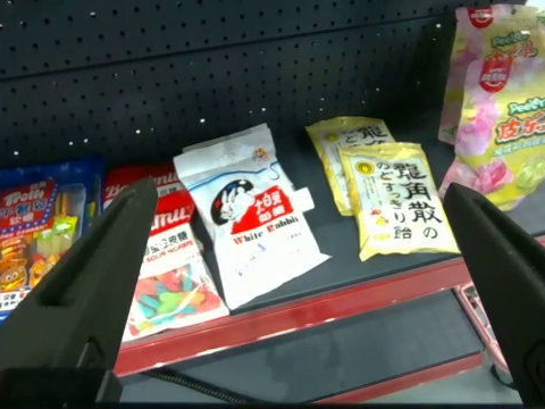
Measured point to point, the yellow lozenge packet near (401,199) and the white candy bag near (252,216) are 206 millimetres apart.
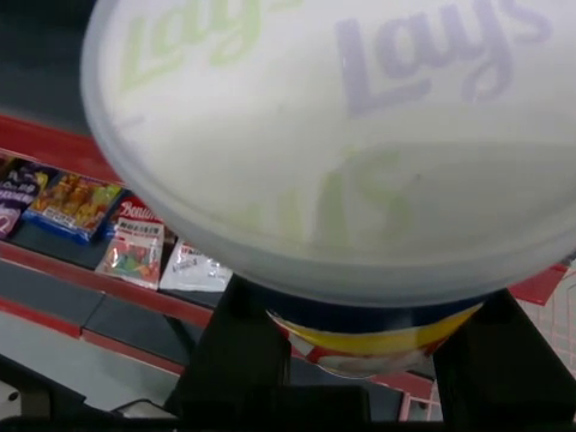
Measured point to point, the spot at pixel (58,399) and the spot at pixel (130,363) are 790 millimetres apart.
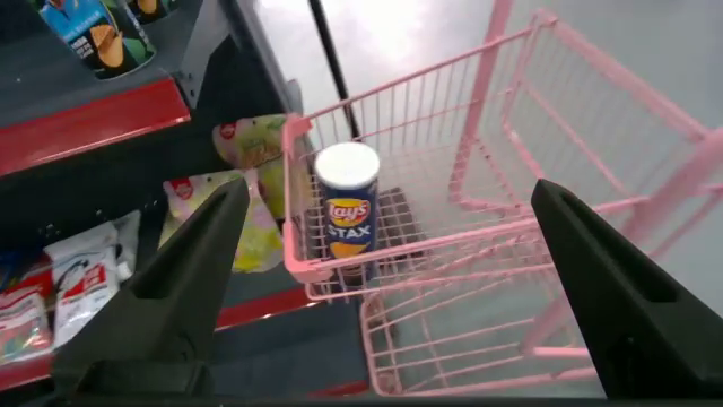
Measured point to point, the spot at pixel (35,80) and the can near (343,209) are 377 millimetres apart.
